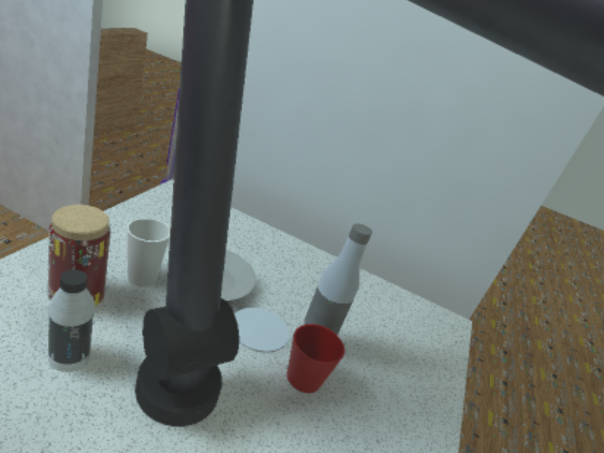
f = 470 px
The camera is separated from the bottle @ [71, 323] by 55.2 cm.
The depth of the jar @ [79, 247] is 62.4 cm.
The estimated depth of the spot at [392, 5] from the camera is 91.2 cm.
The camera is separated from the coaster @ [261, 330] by 76.8 cm.
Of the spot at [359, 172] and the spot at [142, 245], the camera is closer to the spot at [142, 245].
